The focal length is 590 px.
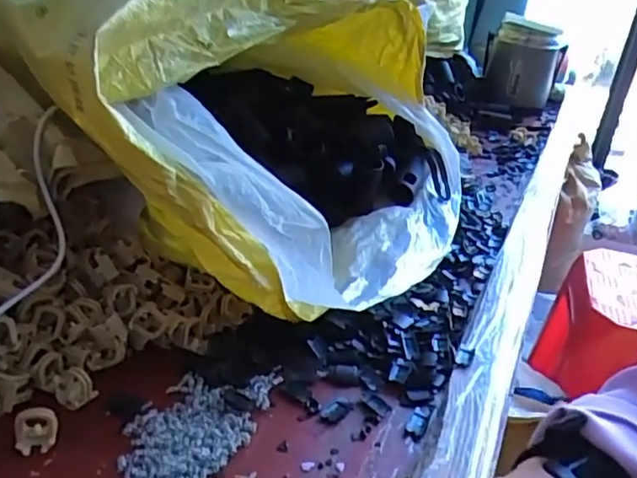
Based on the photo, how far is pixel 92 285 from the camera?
0.466 m

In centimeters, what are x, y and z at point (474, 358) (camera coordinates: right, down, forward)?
(12.3, 9.4, 45.9)

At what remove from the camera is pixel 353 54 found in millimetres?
701

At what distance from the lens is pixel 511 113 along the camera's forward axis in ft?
3.875

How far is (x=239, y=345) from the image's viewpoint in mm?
471

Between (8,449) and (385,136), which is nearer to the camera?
(8,449)

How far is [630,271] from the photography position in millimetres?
1106

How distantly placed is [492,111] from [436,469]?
911 millimetres

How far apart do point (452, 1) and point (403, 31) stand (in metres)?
0.511

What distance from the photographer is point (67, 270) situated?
457 mm

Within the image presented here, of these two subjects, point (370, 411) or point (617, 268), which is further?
point (617, 268)

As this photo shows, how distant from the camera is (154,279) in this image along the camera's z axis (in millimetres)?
473

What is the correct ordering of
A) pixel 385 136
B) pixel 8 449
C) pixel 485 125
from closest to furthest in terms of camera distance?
pixel 8 449
pixel 385 136
pixel 485 125

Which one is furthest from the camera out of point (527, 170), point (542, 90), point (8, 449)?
point (542, 90)

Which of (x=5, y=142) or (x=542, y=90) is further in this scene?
(x=542, y=90)

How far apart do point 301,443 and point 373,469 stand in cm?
5.0

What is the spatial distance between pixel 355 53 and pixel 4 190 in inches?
17.17

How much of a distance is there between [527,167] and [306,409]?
66.5 centimetres

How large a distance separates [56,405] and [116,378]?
4.1 cm

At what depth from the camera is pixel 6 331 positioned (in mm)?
405

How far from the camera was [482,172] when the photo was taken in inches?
35.48

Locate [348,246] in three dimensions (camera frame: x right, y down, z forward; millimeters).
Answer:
(29, 7, 569)

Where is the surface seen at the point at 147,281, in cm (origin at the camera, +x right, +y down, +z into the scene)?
(-13.2, 3.3, 47.1)
